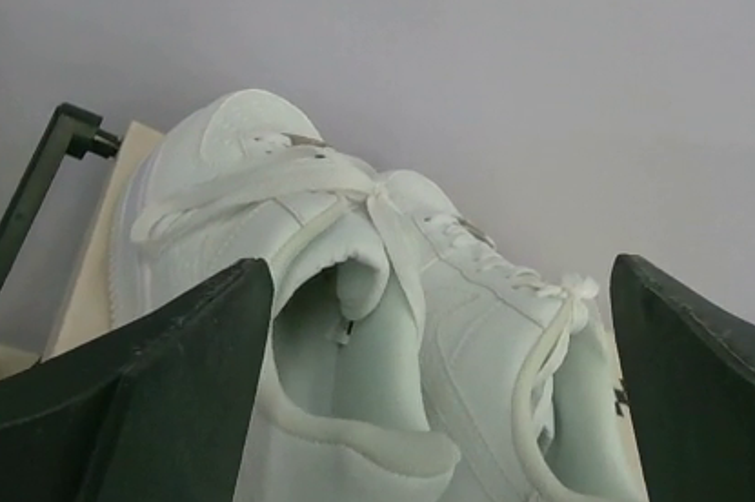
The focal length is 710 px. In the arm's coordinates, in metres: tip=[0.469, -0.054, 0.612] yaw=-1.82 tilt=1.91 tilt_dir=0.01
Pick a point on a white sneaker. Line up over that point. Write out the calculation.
White sneaker: pixel (344, 462)
Going straight down, the gripper lands at: (279, 457)
Offset right in the picture ≈ 0.014 m
Offset up in the picture ≈ 0.001 m
Picture right, in the arm's axes = (cos(yaw), sin(yaw)) = (cos(-1.82), sin(-1.82)) = (-0.247, -0.969)
Picture up, in the arm's axes = (-sin(yaw), cos(yaw)) = (0.969, -0.247)
Move = offset right × picture right + offset up × picture up = 0.014 × (-0.247, -0.969) + 0.001 × (0.969, -0.247) = (-0.002, -0.014) m
New position = tip + move = (0.469, -0.054) + (-0.002, -0.014) = (0.467, -0.068) m
Length of the move = √((-0.002)² + (-0.014)²) = 0.014 m
Lined up before the move (within 0.02 m)? 0.014 < 0.02, so yes
